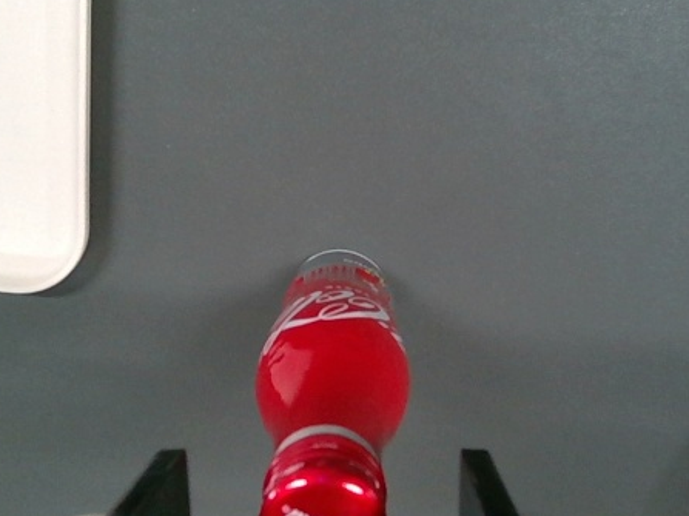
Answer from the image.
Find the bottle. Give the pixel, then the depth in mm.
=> [329, 387], 165 mm
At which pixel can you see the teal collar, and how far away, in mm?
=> This image doesn't seem to have a teal collar in it.
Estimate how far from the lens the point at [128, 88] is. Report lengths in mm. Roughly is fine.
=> about 282 mm
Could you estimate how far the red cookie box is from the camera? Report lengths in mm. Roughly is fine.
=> I'd need a view that shows the red cookie box, and this one doesn't.
